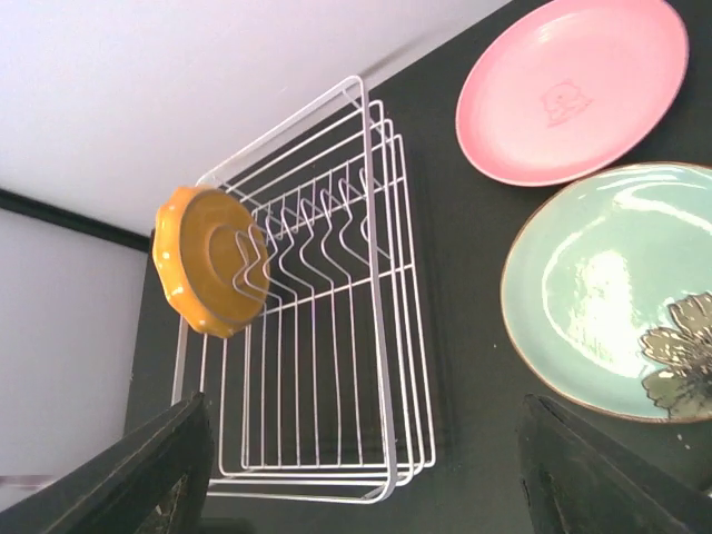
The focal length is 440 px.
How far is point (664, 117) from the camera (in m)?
0.36
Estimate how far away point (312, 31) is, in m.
0.53
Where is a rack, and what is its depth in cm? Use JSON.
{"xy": [319, 394], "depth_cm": 51.7}
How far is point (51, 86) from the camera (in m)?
0.58
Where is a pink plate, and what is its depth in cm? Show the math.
Position in the image: (572, 86)
Edges: (462, 92), (676, 92)
Size in pixels = 676 − 462 = 214 px
True size ≈ 19.6 cm
Distance = focal length × true size / size in pixels = 440 × 19.6 / 214 = 40.3 cm
